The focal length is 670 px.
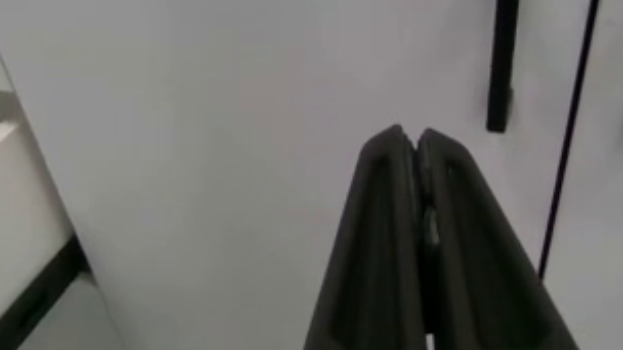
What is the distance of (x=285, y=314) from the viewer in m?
0.564

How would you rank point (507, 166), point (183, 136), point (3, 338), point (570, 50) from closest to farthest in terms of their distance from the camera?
1. point (570, 50)
2. point (507, 166)
3. point (183, 136)
4. point (3, 338)

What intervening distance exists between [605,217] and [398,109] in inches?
5.59

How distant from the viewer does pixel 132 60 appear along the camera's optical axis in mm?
448

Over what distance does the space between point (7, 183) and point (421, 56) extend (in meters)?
0.357

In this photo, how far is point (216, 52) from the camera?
417 mm

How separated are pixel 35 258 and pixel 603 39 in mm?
482

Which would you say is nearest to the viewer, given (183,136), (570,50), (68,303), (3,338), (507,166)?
(570,50)

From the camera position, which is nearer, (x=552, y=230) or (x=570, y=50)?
(x=570, y=50)

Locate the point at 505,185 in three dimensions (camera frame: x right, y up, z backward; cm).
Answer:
(11.9, -0.7, -40.2)

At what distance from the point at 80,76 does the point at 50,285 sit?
0.217m

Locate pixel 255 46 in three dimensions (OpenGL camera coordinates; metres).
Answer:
(-0.033, 0.077, -0.404)

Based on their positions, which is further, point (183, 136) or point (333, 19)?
point (183, 136)

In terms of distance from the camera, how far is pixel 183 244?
55.4 centimetres

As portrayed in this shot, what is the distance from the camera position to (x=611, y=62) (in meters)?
0.331

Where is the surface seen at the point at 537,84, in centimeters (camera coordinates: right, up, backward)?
(12.3, 4.8, -35.3)

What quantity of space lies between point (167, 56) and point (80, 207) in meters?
0.199

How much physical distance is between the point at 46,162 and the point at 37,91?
0.072 meters

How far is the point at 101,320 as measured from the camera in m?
0.686

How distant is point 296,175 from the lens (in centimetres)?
45.9

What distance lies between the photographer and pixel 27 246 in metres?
0.578

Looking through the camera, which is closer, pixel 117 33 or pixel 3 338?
pixel 117 33

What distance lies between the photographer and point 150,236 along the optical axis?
22.23 inches
